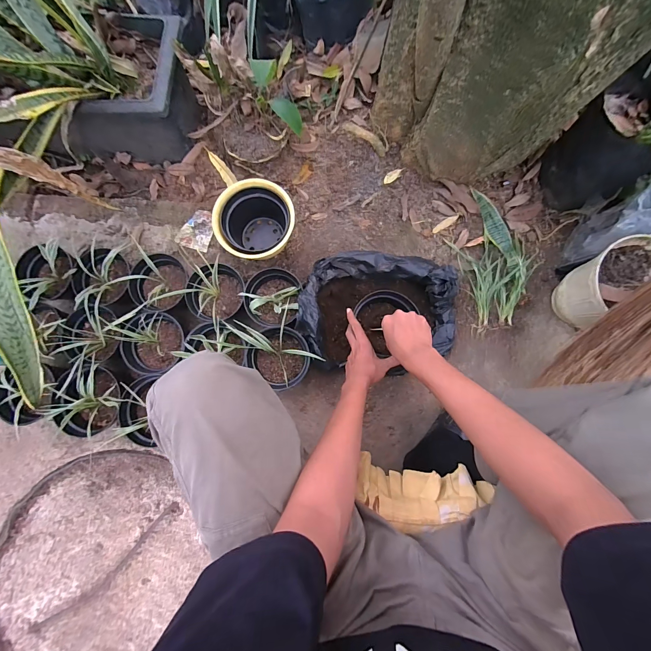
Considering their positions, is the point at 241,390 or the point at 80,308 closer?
the point at 241,390

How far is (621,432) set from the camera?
347 millimetres

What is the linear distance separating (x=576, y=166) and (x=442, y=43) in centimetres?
42.2

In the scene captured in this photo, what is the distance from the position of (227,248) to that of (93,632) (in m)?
0.940

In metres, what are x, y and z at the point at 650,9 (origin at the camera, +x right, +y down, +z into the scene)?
(0.422, -0.411, 0.394)

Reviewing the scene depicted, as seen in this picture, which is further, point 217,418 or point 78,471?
point 78,471

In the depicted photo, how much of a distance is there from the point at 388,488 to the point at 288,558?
28.1cm

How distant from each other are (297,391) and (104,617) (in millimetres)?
687

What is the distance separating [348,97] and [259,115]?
0.245 metres

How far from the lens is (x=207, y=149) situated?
0.824m

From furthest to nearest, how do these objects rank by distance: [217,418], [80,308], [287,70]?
[287,70], [80,308], [217,418]

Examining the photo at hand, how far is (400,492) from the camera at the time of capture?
52.1cm

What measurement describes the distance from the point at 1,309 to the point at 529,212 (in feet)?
3.597

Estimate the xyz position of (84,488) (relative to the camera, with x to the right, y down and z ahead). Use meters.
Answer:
(-0.584, 0.397, 0.736)

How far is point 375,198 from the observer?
0.783 metres

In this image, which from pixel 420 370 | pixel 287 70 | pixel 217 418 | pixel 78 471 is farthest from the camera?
pixel 287 70

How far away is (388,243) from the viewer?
30.43 inches

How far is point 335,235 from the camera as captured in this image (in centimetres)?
78.6

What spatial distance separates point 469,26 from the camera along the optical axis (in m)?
0.460

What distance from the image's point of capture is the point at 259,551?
0.298 metres

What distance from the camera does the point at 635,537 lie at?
23.3 cm

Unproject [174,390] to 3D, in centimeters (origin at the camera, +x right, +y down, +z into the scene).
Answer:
(-17.5, 7.5, 35.1)

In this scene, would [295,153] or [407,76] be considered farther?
[295,153]
